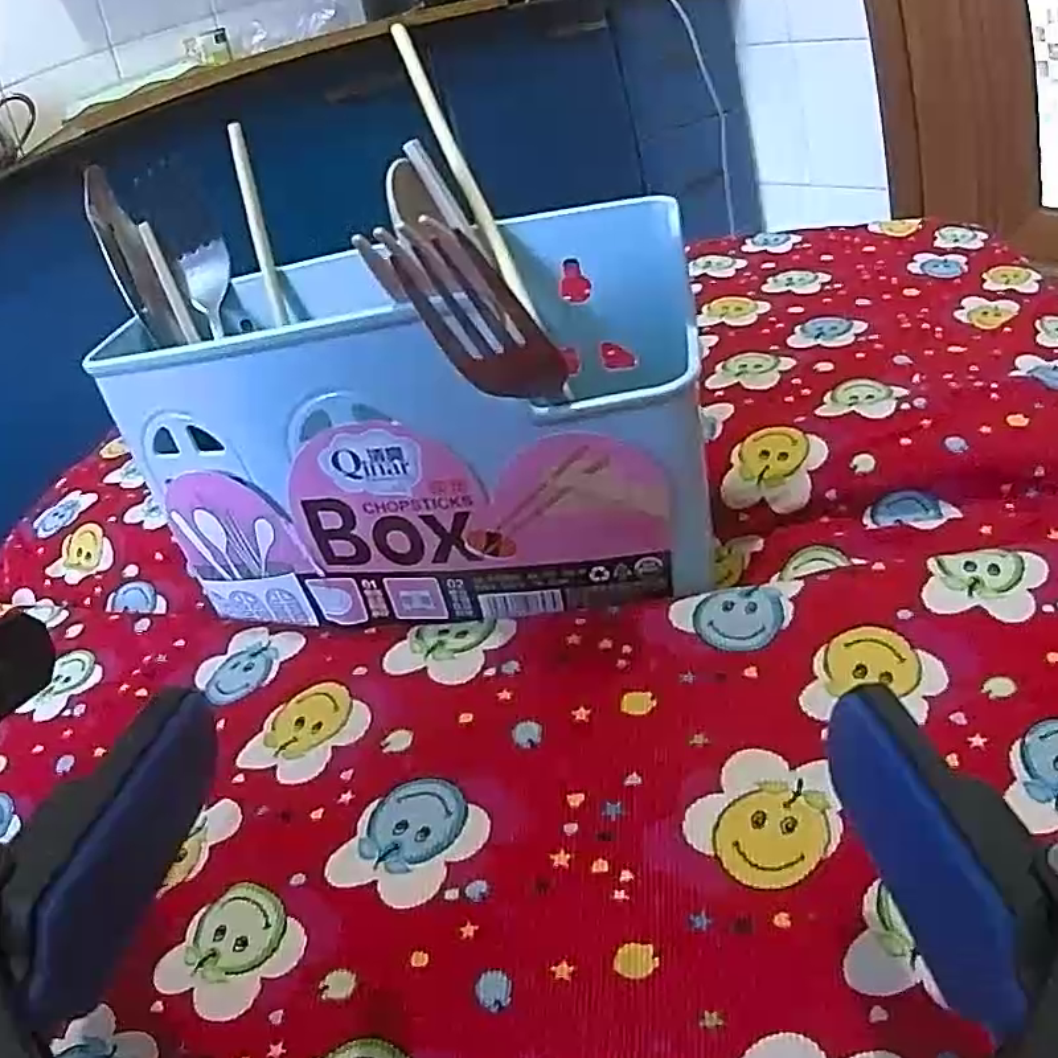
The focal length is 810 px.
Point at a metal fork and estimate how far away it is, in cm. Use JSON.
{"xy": [423, 263], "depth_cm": 17.9}
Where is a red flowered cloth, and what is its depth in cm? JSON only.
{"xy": [519, 950], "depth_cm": 15.3}
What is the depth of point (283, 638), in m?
0.268
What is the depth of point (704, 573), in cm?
24.8
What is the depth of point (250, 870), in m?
0.185
